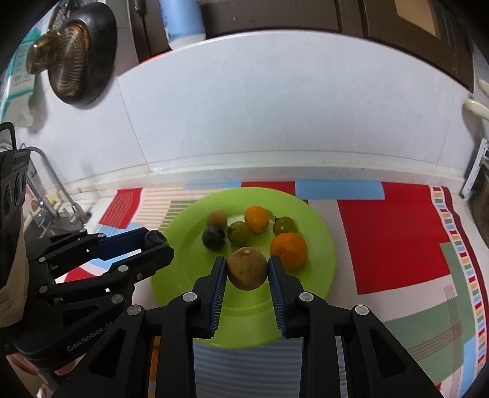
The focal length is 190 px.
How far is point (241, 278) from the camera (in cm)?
10.5
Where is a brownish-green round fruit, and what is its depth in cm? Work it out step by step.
Position in the image: (247, 264)
Opposite edges: (247, 246), (247, 290)
Span in the image = 290 - 246 = 44 px
Physical span ≈ 2.7 cm
Depth = focal length · physical span / span in the image = 190 · 2.7 / 44 = 11.7 cm
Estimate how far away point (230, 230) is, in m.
0.220
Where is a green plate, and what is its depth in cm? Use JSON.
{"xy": [247, 324], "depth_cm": 15.3}
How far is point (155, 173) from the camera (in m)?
0.327
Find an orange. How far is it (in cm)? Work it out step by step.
Position in the image: (289, 246)
Opposite edges: (276, 236), (304, 264)
Span in the image = √((304 - 276)² + (264 - 236)²) = 40 px
Physical span ≈ 4.1 cm
Depth = focal length · physical span / span in the image = 190 · 4.1 / 40 = 19.5 cm
